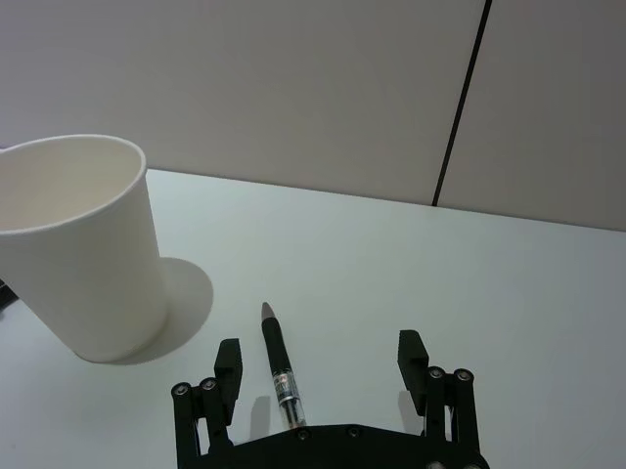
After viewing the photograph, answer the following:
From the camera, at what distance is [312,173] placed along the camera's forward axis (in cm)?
36.8

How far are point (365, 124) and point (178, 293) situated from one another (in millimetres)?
201

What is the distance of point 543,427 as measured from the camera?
21.1 centimetres

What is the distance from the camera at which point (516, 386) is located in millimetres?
229

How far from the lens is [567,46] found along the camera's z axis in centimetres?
25.0

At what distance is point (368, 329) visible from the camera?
0.260 meters

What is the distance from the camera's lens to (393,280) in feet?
0.959

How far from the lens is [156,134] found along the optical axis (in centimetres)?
38.0

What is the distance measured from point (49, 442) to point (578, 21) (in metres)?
0.399

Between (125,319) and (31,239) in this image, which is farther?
(125,319)

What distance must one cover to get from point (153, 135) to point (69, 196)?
6.88 inches

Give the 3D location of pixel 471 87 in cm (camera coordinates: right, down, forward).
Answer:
(11.8, -10.9, 28.1)

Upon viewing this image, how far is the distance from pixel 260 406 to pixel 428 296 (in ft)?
0.462

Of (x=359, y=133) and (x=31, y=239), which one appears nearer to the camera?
(x=31, y=239)

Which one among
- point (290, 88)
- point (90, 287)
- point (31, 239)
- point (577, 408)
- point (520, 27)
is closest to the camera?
point (31, 239)

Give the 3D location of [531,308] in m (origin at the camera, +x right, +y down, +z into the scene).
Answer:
(0.157, 0.052, 0.272)

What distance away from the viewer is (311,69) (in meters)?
0.301

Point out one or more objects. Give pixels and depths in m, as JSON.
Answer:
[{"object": "pen", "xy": [279, 366], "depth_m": 0.227}]
